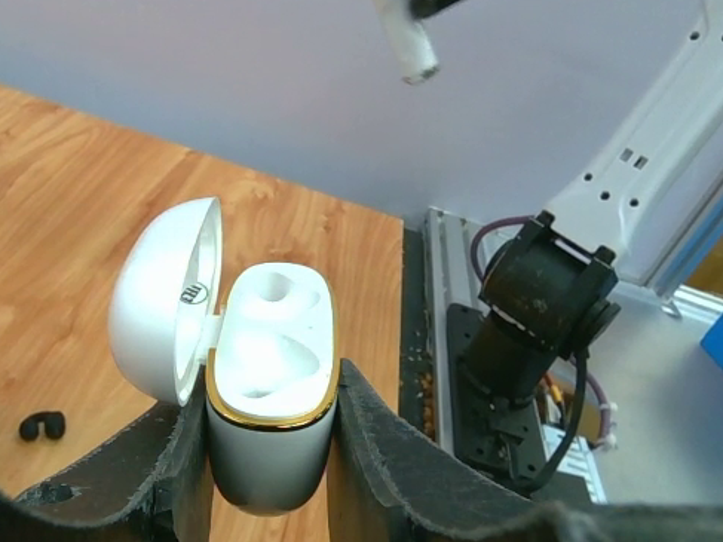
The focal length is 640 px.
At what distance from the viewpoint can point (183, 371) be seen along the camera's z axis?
0.326 ft

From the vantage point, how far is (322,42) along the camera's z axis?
2.359 feet

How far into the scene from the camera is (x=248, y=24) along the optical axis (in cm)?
71.1

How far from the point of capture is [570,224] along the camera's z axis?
1.545 feet

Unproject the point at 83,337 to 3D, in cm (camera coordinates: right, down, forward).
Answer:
(-19.8, 4.7, 43.6)

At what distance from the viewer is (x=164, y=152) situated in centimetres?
70.3

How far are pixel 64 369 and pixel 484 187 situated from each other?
0.551 meters

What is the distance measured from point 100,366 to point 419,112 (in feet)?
1.582

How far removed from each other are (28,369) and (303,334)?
0.352 metres

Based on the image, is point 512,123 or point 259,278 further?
point 512,123

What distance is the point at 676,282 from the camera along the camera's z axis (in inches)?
32.50

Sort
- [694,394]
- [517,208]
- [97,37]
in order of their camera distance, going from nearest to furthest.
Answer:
[694,394], [97,37], [517,208]

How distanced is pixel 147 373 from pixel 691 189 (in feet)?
2.610

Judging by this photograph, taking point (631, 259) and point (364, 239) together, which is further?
point (631, 259)

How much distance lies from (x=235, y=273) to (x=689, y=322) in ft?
1.808

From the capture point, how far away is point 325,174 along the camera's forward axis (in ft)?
2.628

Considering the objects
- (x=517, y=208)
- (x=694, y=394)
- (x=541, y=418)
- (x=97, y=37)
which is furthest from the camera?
(x=517, y=208)

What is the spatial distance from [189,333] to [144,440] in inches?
0.79

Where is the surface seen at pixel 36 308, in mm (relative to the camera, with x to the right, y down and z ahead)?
(-237, 27, 442)

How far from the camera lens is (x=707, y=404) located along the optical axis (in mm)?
664

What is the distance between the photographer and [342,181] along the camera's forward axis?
805 millimetres

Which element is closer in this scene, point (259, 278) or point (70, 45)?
point (259, 278)

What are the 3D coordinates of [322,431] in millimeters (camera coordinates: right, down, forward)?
(-6, 26, 104)
